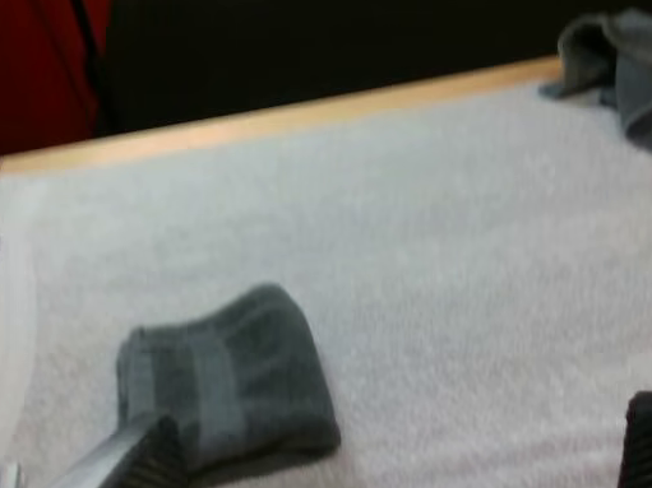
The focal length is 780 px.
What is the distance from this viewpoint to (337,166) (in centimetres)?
78.3

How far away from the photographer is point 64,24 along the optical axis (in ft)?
4.00

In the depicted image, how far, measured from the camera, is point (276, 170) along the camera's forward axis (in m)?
0.79

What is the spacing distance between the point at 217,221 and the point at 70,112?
0.69 meters

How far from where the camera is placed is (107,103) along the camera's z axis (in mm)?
1339

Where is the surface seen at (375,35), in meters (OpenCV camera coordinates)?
(0.086, -0.358, 1.342)

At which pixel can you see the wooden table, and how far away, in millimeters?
[300, 119], 864 millimeters

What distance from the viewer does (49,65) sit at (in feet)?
4.14

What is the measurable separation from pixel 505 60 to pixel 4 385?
1.04m

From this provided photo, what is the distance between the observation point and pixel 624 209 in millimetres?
677

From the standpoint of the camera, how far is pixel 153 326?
23.58 inches

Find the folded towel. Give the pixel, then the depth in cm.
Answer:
[230, 377], 54.2 cm

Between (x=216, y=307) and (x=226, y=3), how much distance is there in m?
0.80

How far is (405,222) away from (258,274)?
141 mm

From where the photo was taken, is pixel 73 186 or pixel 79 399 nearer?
pixel 79 399

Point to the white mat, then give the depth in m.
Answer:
(479, 277), 0.630 m

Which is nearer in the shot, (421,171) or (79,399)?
(79,399)

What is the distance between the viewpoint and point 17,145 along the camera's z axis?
1354 mm

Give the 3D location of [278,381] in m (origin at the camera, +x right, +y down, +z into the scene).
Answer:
(-0.032, 0.093, 0.527)
